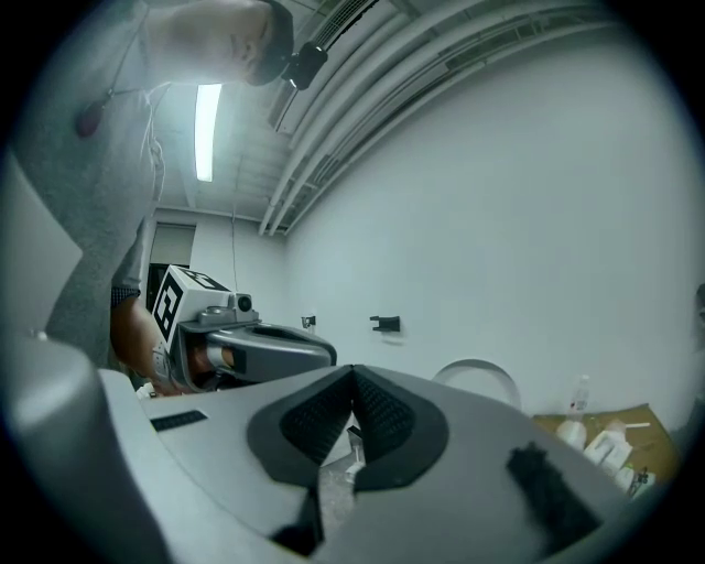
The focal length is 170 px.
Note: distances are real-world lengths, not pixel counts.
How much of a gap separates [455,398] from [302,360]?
0.337 feet

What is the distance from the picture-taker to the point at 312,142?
110.2 cm

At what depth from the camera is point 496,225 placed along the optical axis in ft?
1.90

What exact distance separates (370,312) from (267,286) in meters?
2.05

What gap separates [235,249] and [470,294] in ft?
9.90

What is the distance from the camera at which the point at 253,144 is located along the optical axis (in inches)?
50.20

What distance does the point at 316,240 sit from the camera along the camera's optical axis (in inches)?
71.90

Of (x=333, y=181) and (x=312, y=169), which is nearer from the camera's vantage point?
(x=312, y=169)

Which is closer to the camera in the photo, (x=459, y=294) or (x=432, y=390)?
(x=432, y=390)

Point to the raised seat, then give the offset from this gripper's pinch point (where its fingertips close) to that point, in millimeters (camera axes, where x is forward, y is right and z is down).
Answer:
(477,376), offset (325, 414, 260)

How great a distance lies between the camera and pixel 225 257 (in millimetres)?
2213

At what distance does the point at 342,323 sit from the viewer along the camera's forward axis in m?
1.41

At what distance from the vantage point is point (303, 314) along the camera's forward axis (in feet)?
6.69

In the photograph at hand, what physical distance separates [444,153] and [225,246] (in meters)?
2.99

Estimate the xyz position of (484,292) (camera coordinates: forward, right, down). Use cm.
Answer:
(62.4, 57.1, 4.7)

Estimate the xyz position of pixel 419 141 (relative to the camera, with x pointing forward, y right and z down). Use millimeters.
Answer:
(849, 419, -914)

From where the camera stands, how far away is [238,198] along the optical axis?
2.02 m

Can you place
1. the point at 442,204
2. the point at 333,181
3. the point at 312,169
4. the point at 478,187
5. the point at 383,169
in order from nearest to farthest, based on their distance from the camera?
the point at 478,187
the point at 442,204
the point at 383,169
the point at 312,169
the point at 333,181
